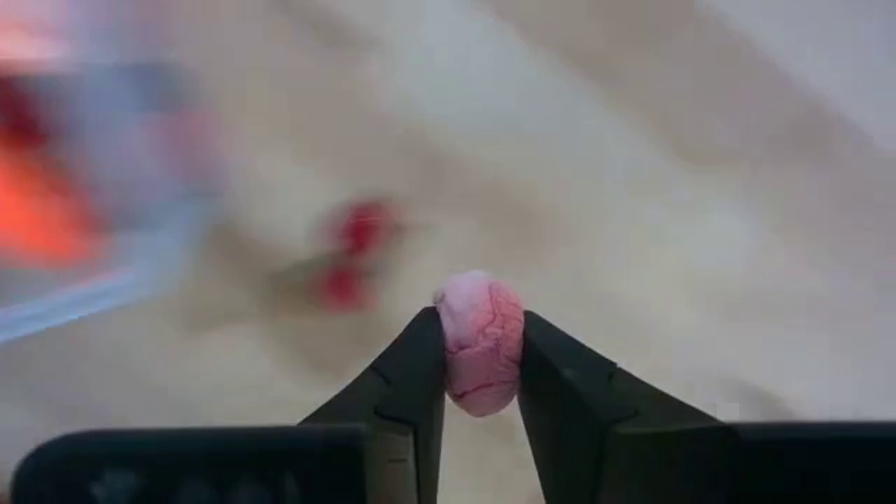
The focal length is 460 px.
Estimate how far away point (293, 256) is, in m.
0.20
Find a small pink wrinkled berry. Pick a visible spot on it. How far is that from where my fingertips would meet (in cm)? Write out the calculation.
Where the fingertips would meet: at (490, 330), depth: about 10.9 cm
Small pink wrinkled berry: at (480, 338), depth: about 9.0 cm
Ahead = object depth - fingertip depth = 9.0 - 10.9 = -1.9 cm
Right of the fingertips: about -0.4 cm
Down from the fingertips: about -0.2 cm
Total distance = sqrt(ahead^2 + right^2 + down^2) = sqrt((-1.9)^2 + (-0.4)^2 + (-0.2)^2) = 2.0 cm
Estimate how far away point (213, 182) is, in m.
0.20
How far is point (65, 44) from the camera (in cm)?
18.7
